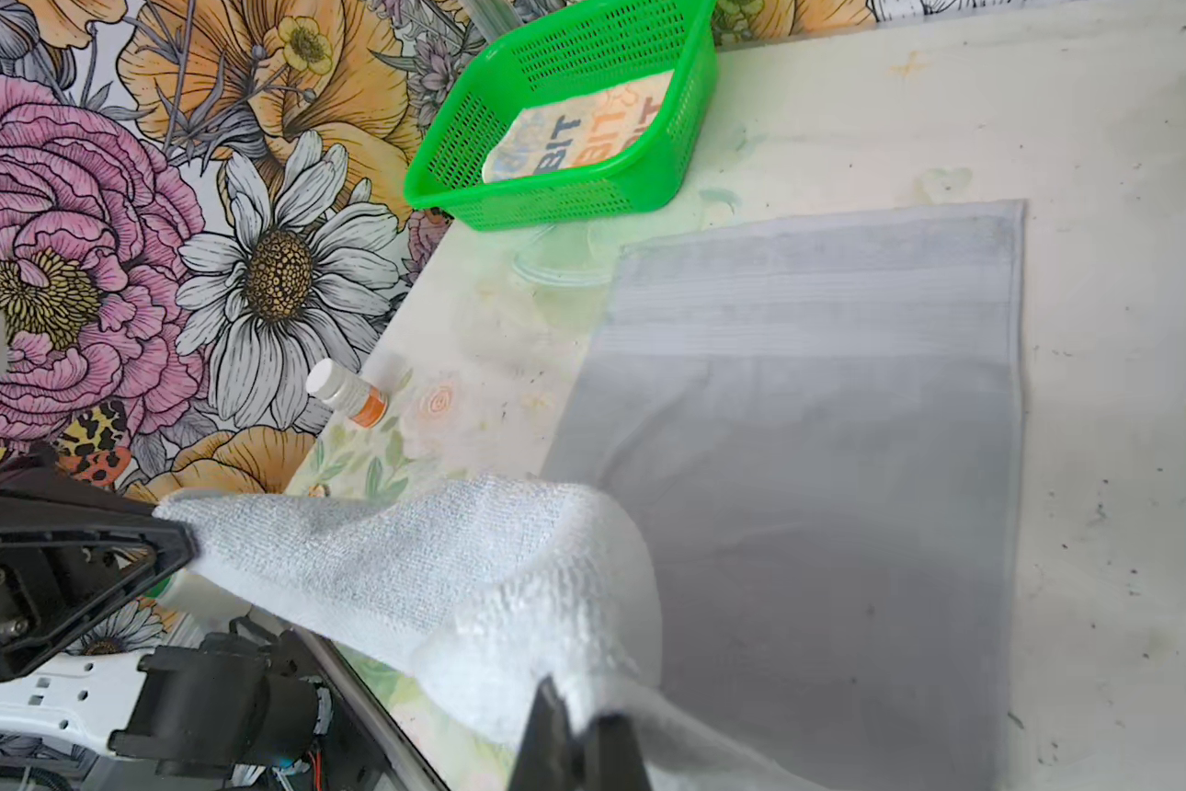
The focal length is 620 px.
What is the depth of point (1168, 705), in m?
0.276
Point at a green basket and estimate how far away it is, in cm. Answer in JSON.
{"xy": [635, 31], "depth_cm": 70.5}
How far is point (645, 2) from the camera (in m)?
0.673
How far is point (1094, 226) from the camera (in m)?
0.389
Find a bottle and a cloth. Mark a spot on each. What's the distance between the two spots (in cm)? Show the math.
Bottle: pixel (353, 399), depth ≈ 68.7 cm
Cloth: pixel (911, 364), depth ≈ 41.1 cm
Offset in the image plane ≈ 47.4 cm
Depth offset = 68.7 - 41.1 = 27.6 cm
Distance = √(offset in the image plane² + depth offset²) = √(47.4² + 27.6²) = 54.8 cm
